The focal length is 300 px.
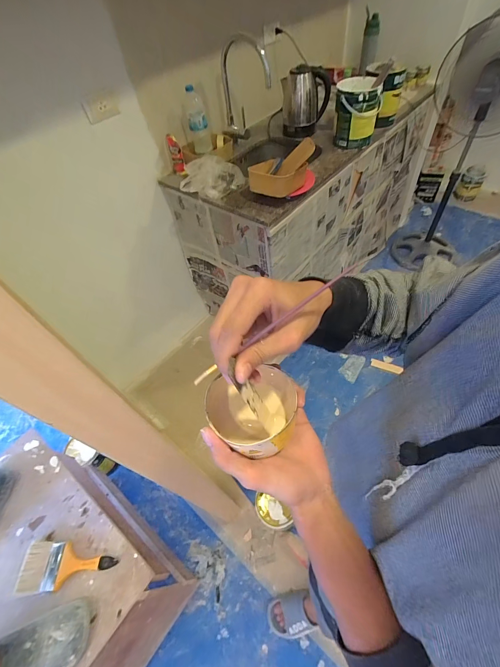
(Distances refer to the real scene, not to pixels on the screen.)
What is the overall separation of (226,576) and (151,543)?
1.138 feet

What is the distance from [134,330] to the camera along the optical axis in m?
1.705

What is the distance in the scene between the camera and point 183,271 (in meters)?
1.714

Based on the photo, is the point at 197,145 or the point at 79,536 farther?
the point at 197,145

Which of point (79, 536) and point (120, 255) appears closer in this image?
point (79, 536)

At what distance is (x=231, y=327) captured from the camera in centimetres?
22.7

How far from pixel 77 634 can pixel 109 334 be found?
1.223 meters

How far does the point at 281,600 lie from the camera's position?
1.139 m

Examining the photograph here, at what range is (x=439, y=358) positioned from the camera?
0.309 meters

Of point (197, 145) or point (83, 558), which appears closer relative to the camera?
point (83, 558)

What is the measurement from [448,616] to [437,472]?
0.323 feet

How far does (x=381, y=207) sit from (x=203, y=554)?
2340mm

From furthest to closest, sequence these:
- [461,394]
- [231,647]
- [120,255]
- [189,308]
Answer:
[189,308]
[120,255]
[231,647]
[461,394]

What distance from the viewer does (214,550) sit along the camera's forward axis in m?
1.231

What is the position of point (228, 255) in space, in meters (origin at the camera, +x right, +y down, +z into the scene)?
(-0.099, -0.362, 1.370)

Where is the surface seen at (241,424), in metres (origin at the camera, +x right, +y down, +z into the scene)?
(-0.008, 0.092, 0.305)

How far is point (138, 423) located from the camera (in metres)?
0.471

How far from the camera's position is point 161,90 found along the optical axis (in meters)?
1.118

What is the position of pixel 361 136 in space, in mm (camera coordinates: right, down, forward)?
(525, -931, 1378)

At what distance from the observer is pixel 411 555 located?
0.246 metres

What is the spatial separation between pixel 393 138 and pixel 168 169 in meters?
1.359

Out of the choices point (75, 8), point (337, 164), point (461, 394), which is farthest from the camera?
point (337, 164)

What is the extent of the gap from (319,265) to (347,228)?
341mm
